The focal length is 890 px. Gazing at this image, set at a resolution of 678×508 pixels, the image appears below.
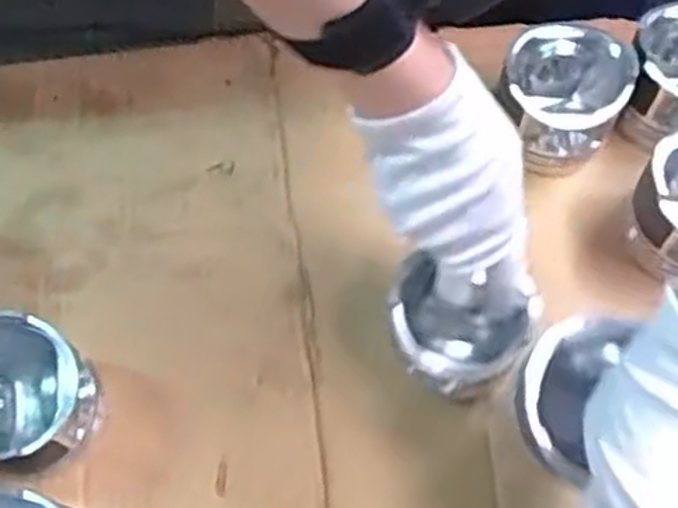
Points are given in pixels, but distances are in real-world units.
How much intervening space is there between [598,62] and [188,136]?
0.30m

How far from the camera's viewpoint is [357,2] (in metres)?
0.37

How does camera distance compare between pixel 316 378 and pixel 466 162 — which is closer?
pixel 466 162

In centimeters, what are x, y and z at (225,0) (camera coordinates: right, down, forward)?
(-9.1, -20.3, 68.3)

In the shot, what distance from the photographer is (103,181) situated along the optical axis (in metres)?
0.64

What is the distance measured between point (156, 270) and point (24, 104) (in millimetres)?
177

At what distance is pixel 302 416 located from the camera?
0.58 metres

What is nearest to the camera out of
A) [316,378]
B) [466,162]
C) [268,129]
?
[466,162]

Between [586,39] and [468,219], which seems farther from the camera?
[586,39]

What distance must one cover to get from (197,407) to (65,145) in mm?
223

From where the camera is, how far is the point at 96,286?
2.005 ft

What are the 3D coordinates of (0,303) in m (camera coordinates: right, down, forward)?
(-0.232, 0.032, 0.604)

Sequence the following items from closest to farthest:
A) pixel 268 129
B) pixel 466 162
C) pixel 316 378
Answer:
pixel 466 162, pixel 316 378, pixel 268 129

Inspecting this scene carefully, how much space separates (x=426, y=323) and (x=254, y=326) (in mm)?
113

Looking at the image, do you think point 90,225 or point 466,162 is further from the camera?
point 90,225

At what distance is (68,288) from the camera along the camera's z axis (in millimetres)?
610

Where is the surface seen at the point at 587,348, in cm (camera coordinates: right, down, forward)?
(12.3, 4.5, 46.3)

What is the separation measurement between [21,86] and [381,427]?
37.1cm

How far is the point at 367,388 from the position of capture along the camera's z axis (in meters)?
0.60

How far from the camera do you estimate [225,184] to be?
0.64 m

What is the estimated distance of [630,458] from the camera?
0.38 m

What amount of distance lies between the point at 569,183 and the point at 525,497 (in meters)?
0.22

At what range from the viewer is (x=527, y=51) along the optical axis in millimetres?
611
